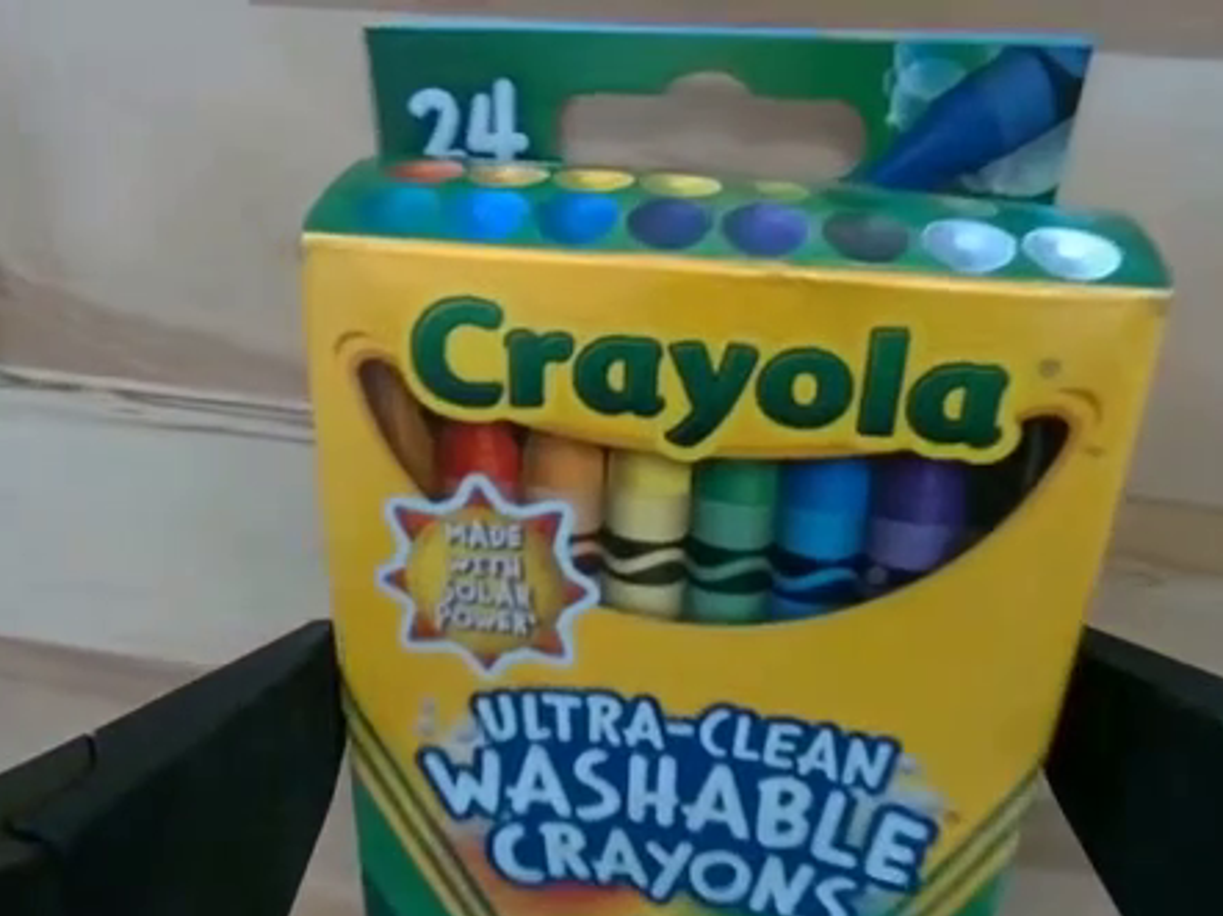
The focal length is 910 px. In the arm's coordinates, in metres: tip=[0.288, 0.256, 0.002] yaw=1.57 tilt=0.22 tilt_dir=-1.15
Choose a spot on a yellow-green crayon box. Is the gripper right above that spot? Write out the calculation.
Yellow-green crayon box: pixel (734, 554)
Where the gripper would land: (698, 657)
Offset right in the picture ≈ 0.004 m
Offset up in the picture ≈ 0.023 m
Picture right, in the arm's axes = (cos(yaw), sin(yaw)) = (cos(1.57), sin(1.57)) = (0.001, 1.000)
Picture up, in the arm's axes = (-sin(yaw), cos(yaw)) = (-1.000, 0.001)
Move = offset right × picture right + offset up × picture up = 0.004 × (0.001, 1.000) + 0.023 × (-1.000, 0.001) = (-0.023, 0.004) m
Target = tip + move = (0.288, 0.256) + (-0.023, 0.004) = (0.265, 0.260) m
Distance to move = √((-0.023)² + 0.004²) = 0.023 m
Lined up (within 0.02 m)? 0.023 ≥ 0.02, so no
